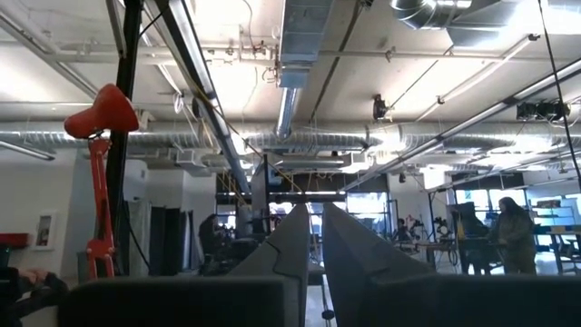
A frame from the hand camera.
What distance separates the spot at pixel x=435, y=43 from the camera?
about 2.98 metres
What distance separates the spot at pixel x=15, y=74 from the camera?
about 3.33 metres
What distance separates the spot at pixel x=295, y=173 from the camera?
about 5.72 metres
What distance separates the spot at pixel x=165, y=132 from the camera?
about 4.40 metres
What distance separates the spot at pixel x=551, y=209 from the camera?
about 4.85 metres
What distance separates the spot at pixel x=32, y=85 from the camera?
about 3.54 metres
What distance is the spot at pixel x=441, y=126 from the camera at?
about 4.49 metres
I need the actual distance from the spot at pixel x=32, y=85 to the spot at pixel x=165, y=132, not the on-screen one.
about 1.60 metres
